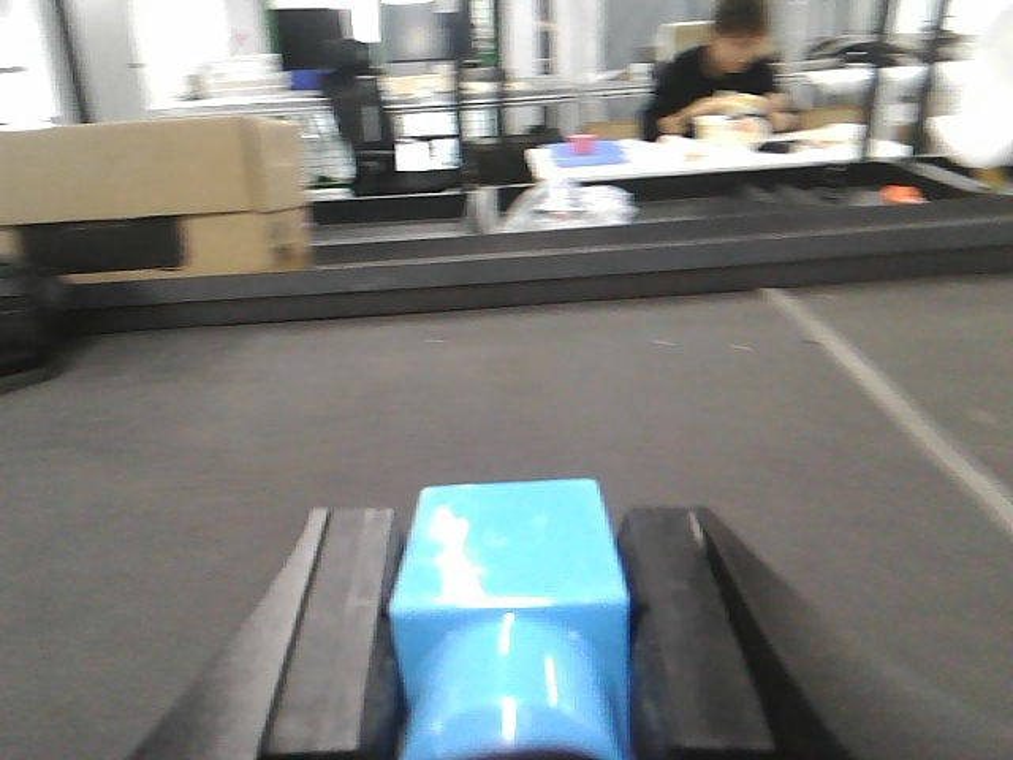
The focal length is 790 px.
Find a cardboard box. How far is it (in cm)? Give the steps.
Location: (212, 165)
Opposite edges: (148, 120), (153, 216)
Apparent size = sqrt((153 - 148)^2 + (216 - 120)^2) = 96 px
Physical size: about 12.7 cm
Depth = focal length * physical size / apparent size = 790 * 12.7 / 96 = 104.5 cm
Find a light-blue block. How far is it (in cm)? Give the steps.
Location: (512, 600)
Opposite edges: (391, 619), (629, 619)
Apparent size = 629 - 391 = 238 px
Physical size: about 2.7 cm
Depth = focal length * physical size / apparent size = 790 * 2.7 / 238 = 9.0 cm
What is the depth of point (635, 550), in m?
0.098
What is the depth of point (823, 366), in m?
0.882
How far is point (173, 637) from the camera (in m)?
0.558
